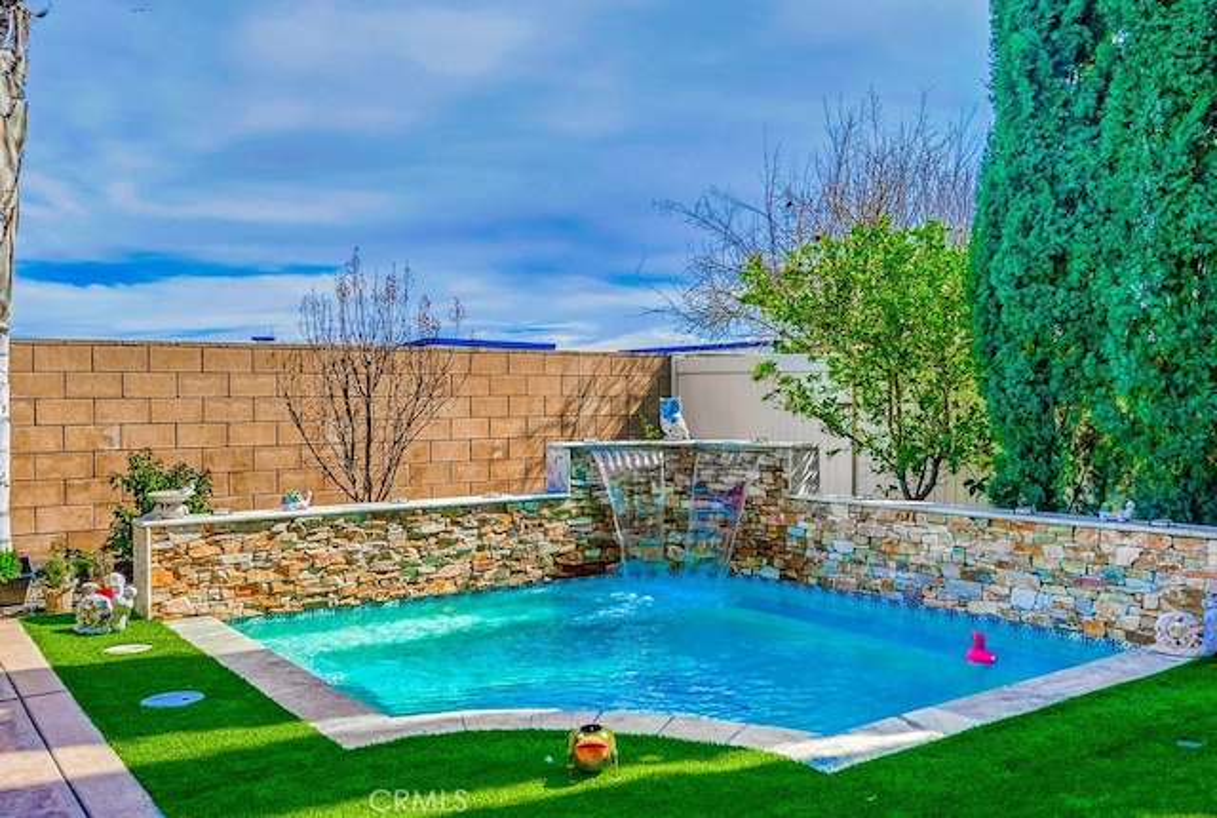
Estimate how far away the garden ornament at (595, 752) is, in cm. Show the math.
Opposite edges: (592, 723), (592, 775)
True size ≈ 24.2 cm
Size in pixels = 775 − 723 = 52 px
Focal length ≈ 1010 px
Distance = focal length × true size ÷ size in pixels = 1010 × 24.2 ÷ 52 = 470.0 cm
